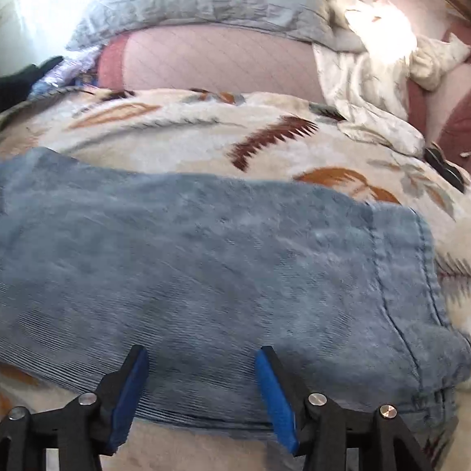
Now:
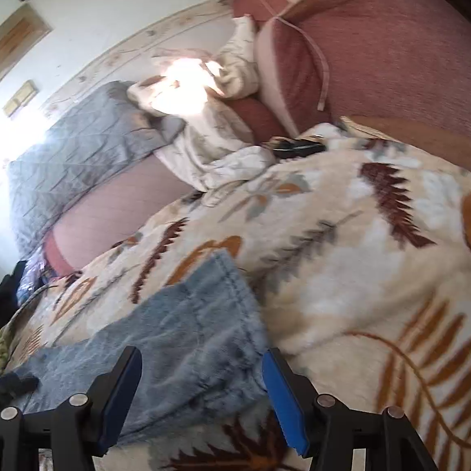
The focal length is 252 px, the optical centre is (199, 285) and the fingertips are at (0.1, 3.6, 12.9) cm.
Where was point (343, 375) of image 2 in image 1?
[470, 431]
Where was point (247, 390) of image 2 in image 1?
[434, 416]
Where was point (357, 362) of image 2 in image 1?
out of view
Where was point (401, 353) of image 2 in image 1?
out of view
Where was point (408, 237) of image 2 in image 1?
out of view
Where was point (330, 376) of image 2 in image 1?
[464, 427]
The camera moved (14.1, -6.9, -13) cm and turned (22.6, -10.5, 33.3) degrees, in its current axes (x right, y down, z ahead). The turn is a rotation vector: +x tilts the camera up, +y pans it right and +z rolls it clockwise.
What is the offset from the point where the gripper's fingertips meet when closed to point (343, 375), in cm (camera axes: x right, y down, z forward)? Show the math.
Same point in image 1: (470, 431)
Lens distortion: too large to triangulate
Estimated depth ≈ 14.0 cm
Right of the camera ≈ 9.6 cm
Down from the camera ≈ 6.0 cm
From the fingertips = (right, down, depth) - fingertips = (9.6, 6.0, 14.0) - (0.1, 3.6, 12.9) = (9.5, 2.4, 1.1) cm
Between the fingers? no
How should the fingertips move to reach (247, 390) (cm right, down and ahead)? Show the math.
Same point in image 1: (434, 416)
Lens distortion: too large to triangulate
Estimated depth ≈ 16.7 cm
Right of the camera ≈ 3.4 cm
Down from the camera ≈ 7.6 cm
From the fingertips = (right, down, depth) - fingertips = (3.4, 7.6, 16.7) - (0.1, 3.6, 12.9) = (3.3, 4.0, 3.8) cm
Between the fingers? no
